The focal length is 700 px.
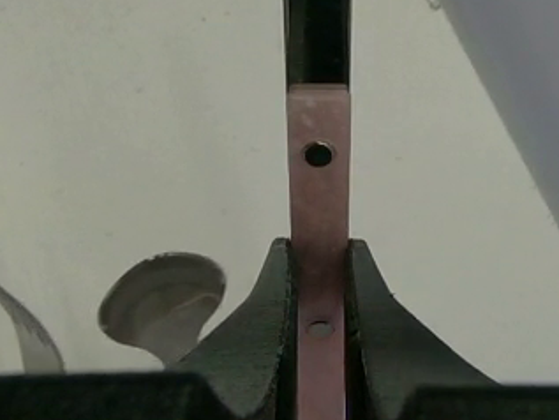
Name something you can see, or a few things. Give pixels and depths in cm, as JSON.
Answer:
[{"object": "metal utensil", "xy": [318, 142], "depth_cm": 12.6}]

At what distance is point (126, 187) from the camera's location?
0.398 metres

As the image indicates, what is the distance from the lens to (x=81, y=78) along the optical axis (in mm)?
410

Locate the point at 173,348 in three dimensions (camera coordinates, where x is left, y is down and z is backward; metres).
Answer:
(0.035, 0.046, -0.239)

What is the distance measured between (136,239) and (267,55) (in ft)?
0.531

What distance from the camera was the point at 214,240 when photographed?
0.408 meters

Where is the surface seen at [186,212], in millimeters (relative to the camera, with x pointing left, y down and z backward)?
(53, 1, -408)

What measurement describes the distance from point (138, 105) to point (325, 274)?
1.011 feet

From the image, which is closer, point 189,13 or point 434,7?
point 189,13

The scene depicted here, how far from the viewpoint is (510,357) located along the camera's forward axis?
0.467 m

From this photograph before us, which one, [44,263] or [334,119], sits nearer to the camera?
[334,119]

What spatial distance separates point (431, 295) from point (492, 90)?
198 millimetres

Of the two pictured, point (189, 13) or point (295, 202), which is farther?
point (189, 13)

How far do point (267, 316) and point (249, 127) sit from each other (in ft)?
1.147

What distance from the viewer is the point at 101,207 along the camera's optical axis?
15.28 inches

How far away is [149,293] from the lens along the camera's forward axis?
21.2 cm

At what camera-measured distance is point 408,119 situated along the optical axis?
50.4 centimetres

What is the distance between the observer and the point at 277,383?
8.0 centimetres
